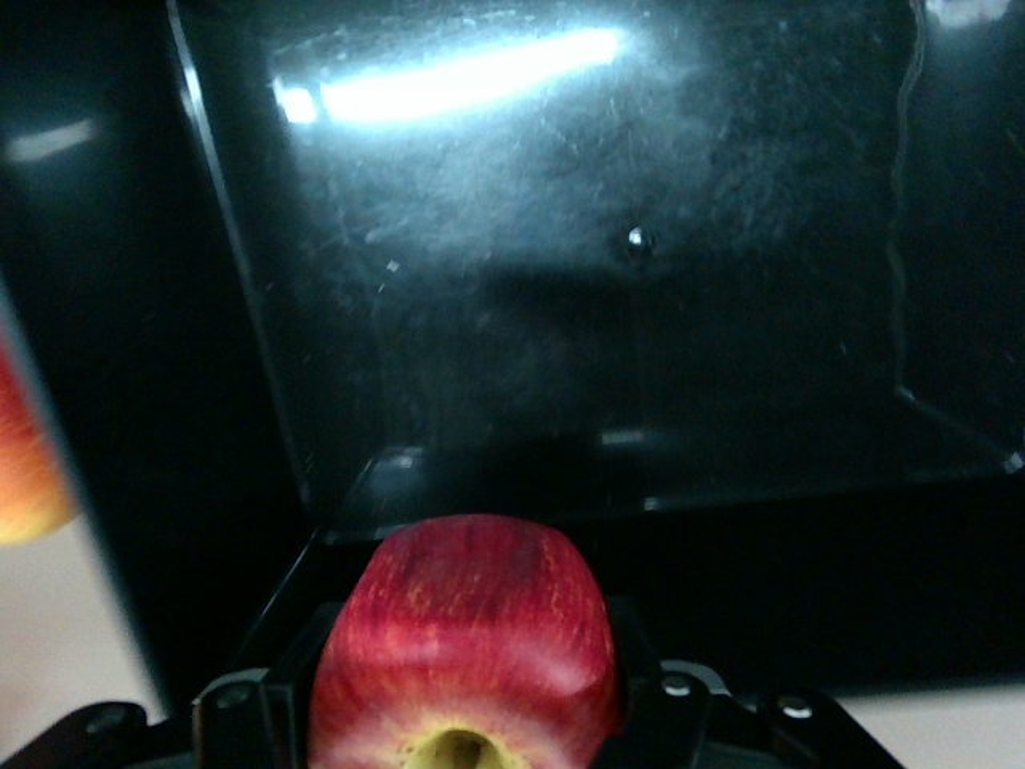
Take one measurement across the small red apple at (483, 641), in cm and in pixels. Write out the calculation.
Physical size ≈ 5.6 cm
Edges: (327, 641), (612, 641)
Apparent size = 612 - 327 = 285 px
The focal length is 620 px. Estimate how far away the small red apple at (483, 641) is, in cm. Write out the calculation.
Depth = focal length · physical size / apparent size = 620 · 5.6 / 285 = 12.2 cm
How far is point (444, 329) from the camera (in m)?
0.240
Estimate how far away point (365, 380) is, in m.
0.247
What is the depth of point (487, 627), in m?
0.115
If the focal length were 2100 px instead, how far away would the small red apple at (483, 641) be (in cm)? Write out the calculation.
Depth = focal length · physical size / apparent size = 2100 · 5.6 / 285 = 41.3 cm
